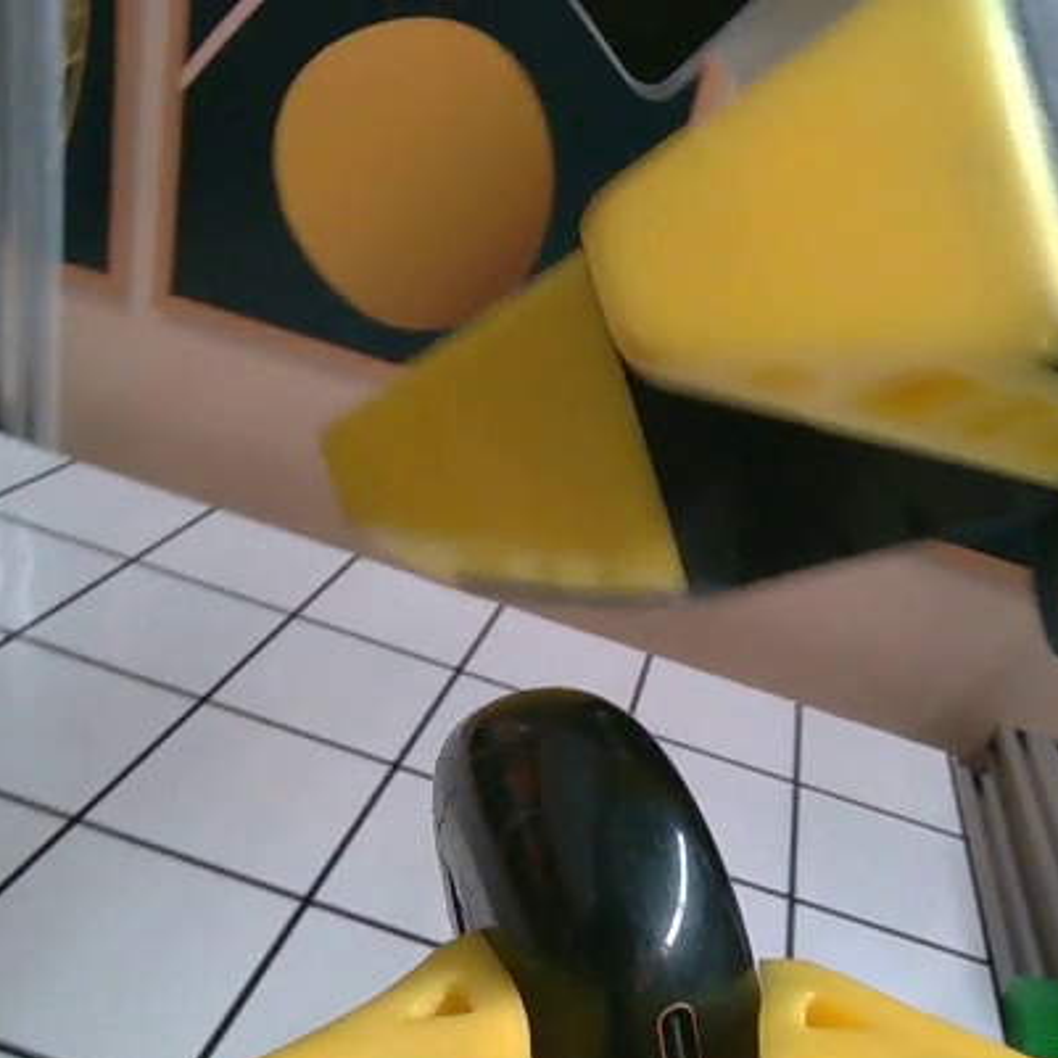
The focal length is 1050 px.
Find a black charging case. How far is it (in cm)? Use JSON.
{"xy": [589, 951], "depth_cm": 7.8}
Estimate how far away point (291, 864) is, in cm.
43.1
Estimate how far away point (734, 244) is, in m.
0.086
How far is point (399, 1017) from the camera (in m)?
0.077
